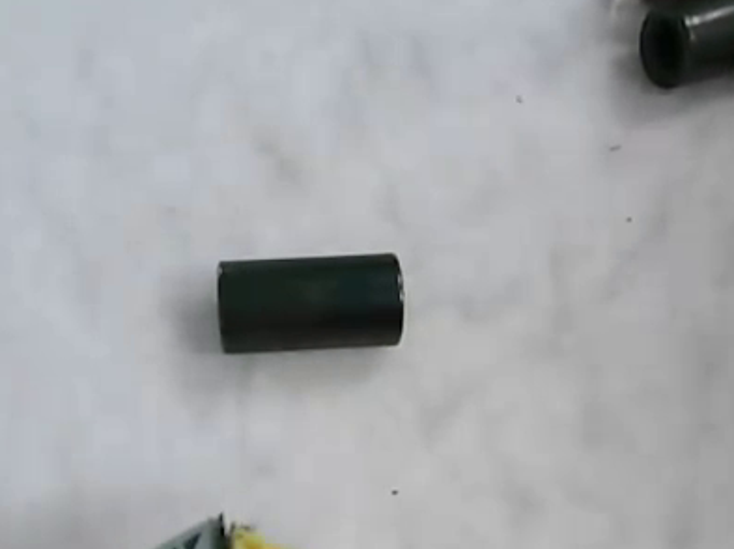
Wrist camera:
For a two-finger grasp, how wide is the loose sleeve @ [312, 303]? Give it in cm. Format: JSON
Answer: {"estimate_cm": 1.7}
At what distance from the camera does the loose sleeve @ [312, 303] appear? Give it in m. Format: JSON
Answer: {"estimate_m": 0.152}
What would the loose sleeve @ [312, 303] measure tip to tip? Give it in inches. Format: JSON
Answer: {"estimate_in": 1.3}
